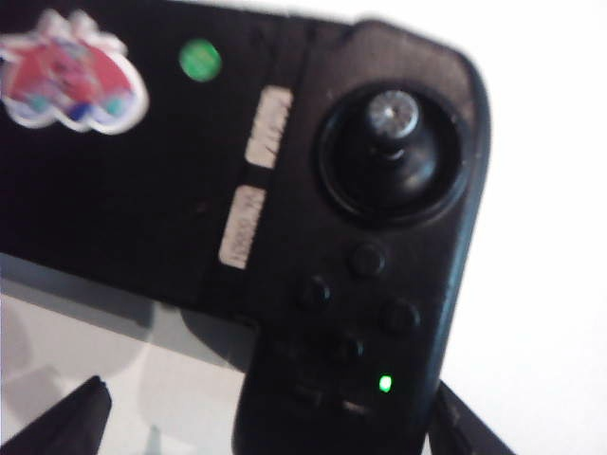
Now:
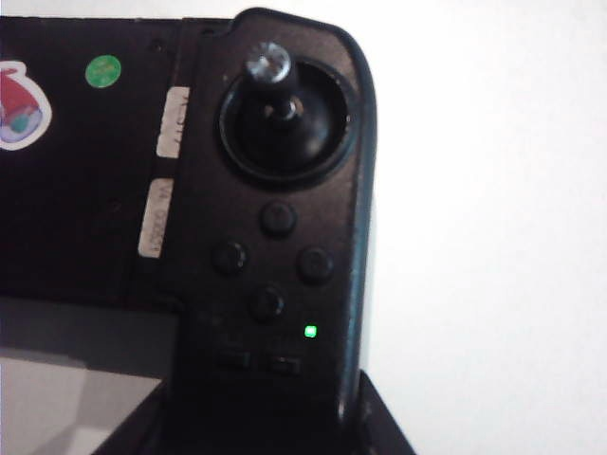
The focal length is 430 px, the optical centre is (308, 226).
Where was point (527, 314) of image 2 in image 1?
out of view
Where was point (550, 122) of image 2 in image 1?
out of view
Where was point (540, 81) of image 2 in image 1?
out of view
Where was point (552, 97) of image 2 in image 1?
out of view
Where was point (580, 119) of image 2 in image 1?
out of view
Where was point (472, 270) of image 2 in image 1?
out of view
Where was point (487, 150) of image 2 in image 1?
out of view
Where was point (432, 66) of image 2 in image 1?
out of view
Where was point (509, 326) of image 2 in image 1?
out of view
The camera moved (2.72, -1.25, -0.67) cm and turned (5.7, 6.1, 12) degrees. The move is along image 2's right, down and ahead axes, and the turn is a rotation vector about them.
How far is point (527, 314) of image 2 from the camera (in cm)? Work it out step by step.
Match in image 1: out of view, so can't triangulate
Depth ≈ 12.8 cm
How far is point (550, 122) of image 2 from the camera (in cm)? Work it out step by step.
Match in image 1: out of view, so can't triangulate
Depth ≈ 13.2 cm
